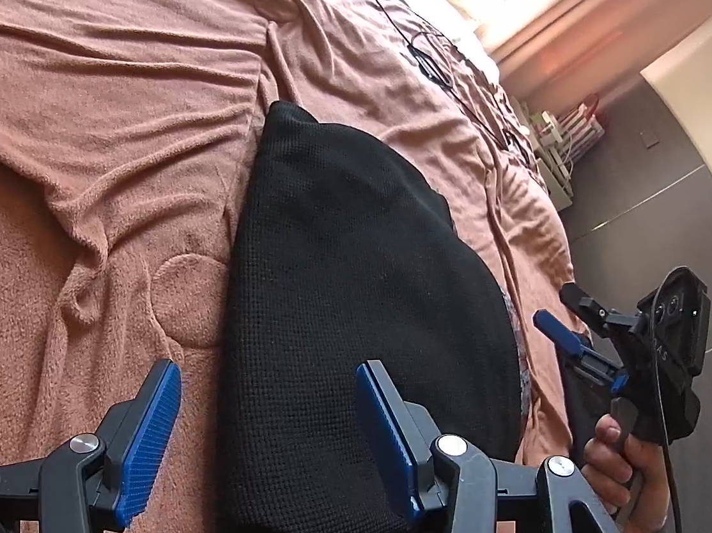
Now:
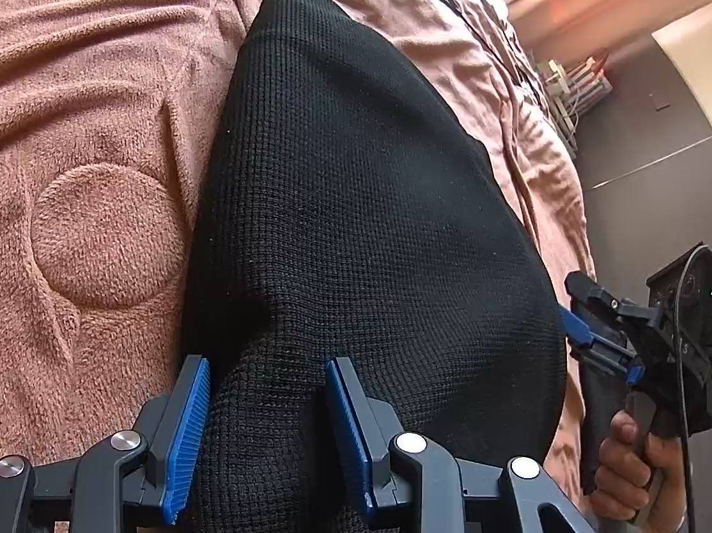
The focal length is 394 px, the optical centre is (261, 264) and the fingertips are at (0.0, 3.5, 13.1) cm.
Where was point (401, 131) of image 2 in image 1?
[388, 212]
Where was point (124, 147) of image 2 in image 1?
[204, 243]
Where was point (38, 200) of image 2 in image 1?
[153, 278]
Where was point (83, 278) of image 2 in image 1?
[186, 328]
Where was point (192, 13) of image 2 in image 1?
[237, 132]
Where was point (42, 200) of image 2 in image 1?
[156, 278]
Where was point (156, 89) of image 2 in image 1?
[219, 198]
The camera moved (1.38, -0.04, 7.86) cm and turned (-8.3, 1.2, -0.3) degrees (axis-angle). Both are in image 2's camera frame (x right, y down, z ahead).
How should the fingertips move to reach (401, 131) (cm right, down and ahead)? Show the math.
Match in image 1: (388, 212)
Lens distortion: too large to triangulate
Estimated depth ≈ 18.5 cm
Right of the camera ≈ 7.2 cm
Down from the camera ≈ -6.8 cm
Offset = (right, down, depth) − fingertips = (7.2, -6.8, 18.5) − (0.0, 3.5, 13.1) = (7.2, -10.3, 5.4) cm
Between the fingers? no
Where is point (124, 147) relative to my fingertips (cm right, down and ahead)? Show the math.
Match in image 1: (204, 243)
Lens distortion: too large to triangulate
Estimated depth ≈ 13.5 cm
Right of the camera ≈ -5.0 cm
Down from the camera ≈ -4.3 cm
Offset = (right, down, depth) − fingertips = (-5.0, -4.3, 13.5) − (0.0, 3.5, 13.1) = (-5.0, -7.8, 0.4) cm
Between the fingers? no
